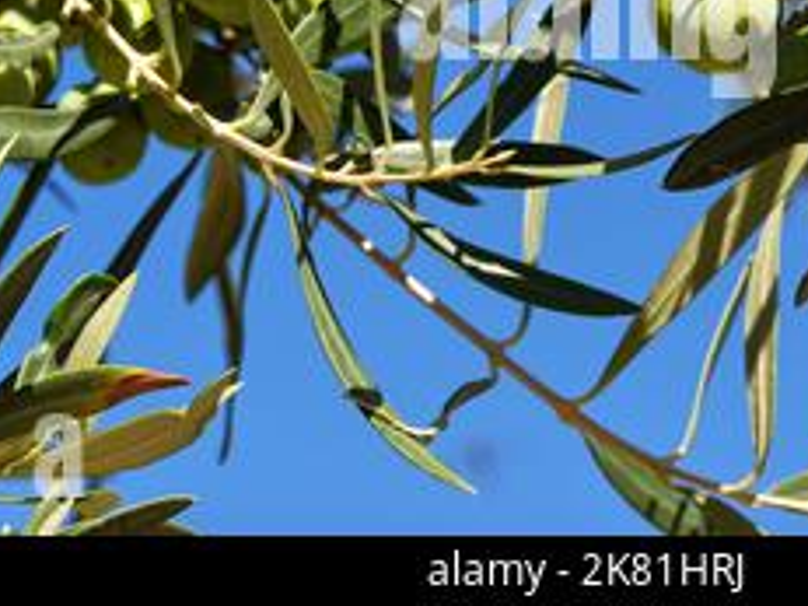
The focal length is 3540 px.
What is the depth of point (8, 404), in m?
0.546
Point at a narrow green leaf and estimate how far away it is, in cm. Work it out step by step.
Position in the image: (708, 253)
Endpoints: (589, 397), (799, 148)
Span in the image = √((799 − 589)² + (397 − 148)²) = 326 px
Real span ≈ 5.5 cm
Distance from the camera = focal length × real span / span in the image = 3540 × 5.5 / 326 = 59.7 cm
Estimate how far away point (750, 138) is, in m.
0.535
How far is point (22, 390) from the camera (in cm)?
54.5
